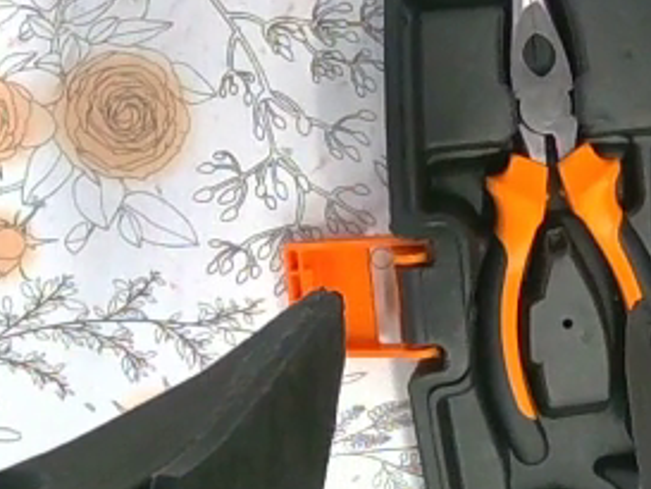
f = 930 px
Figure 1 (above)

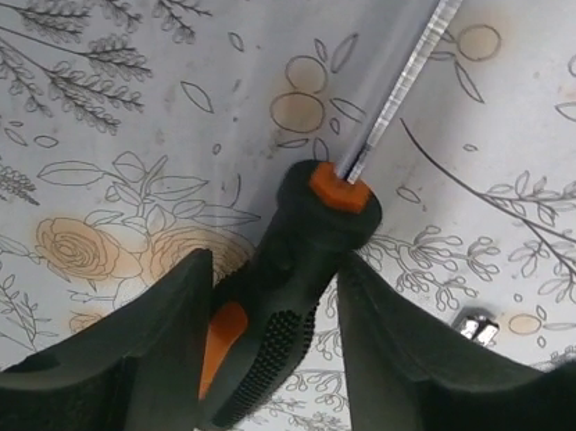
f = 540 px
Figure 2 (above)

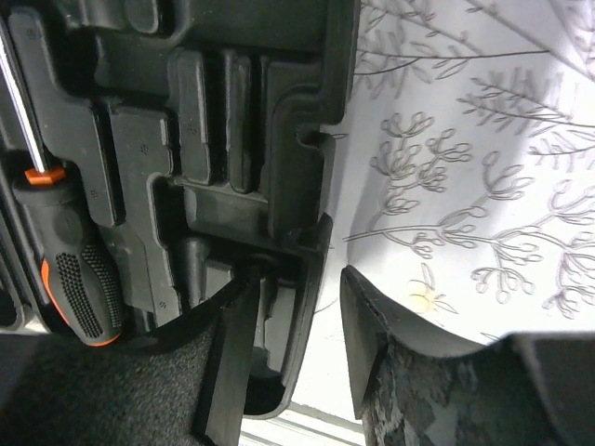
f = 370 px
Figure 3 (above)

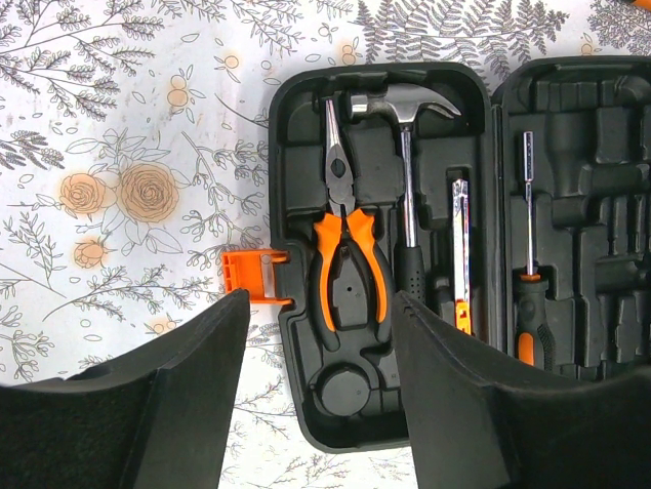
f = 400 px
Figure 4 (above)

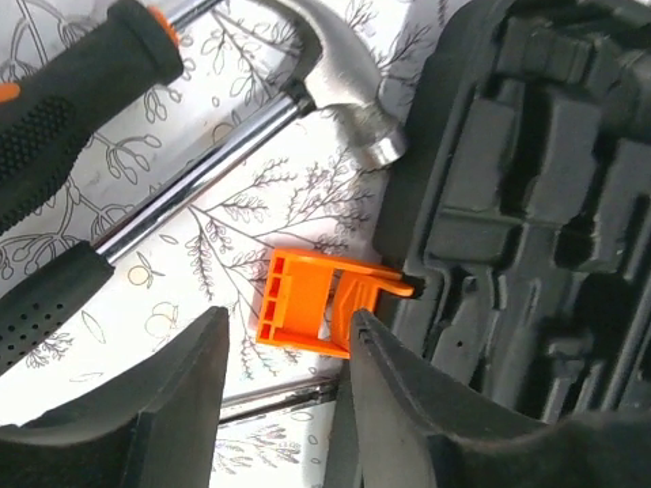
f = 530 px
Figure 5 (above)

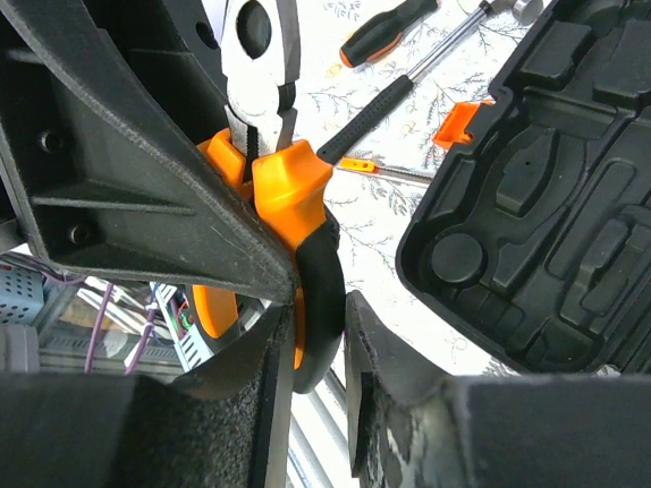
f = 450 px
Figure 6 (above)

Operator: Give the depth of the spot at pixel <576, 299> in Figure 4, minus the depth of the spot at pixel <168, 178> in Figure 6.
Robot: 17.4 cm
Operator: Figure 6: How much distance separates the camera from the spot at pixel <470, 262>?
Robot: 29.2 cm
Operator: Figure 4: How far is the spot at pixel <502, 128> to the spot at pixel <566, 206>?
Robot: 8.5 cm
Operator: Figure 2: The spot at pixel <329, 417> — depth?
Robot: 20.7 cm
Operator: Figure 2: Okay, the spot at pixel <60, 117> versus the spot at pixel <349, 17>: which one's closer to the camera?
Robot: the spot at pixel <349, 17>
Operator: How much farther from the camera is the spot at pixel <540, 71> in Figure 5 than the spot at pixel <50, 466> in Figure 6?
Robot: 18.7 cm
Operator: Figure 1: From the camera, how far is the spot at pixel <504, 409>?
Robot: 27.0 cm
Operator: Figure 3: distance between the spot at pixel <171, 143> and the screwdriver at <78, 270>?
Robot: 7.5 cm
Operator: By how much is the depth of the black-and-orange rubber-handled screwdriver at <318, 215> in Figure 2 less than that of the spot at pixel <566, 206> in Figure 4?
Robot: 17.2 cm
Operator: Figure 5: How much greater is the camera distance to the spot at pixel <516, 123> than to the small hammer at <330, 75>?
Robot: 3.9 cm
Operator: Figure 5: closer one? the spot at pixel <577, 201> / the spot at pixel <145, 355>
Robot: the spot at pixel <145, 355>
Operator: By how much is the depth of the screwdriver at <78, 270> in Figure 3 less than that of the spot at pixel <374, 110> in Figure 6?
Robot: 23.9 cm
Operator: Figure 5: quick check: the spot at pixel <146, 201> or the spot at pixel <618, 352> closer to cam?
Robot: the spot at pixel <146, 201>
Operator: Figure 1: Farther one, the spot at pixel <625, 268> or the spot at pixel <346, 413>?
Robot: the spot at pixel <346, 413>
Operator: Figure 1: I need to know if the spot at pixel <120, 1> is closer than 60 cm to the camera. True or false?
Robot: true
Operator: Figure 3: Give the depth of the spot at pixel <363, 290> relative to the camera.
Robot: 11.0 cm
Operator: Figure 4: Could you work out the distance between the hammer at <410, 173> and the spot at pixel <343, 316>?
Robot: 10.5 cm
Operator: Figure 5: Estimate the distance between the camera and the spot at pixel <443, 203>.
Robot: 18.4 cm
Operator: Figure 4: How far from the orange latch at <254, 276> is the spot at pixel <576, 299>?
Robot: 23.6 cm
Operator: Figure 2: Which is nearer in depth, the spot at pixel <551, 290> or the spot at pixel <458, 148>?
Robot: the spot at pixel <458, 148>
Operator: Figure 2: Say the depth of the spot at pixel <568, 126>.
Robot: 11.8 cm
